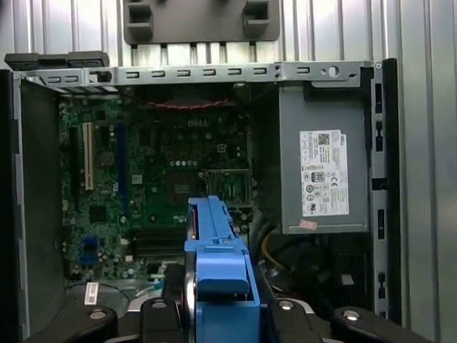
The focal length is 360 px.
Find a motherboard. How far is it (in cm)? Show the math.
Pixel: (135, 158)
Opposite edges: (63, 189), (252, 184)
Size in pixels = sqrt((252 - 63)**2 + (189 - 184)**2) = 189 px
True size ~ 24.6 cm
Distance from the camera = focal length * true size / size in pixels = 360 * 24.6 / 189 = 46.9 cm
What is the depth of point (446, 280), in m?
0.486
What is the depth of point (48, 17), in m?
0.486
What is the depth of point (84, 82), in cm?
31.1
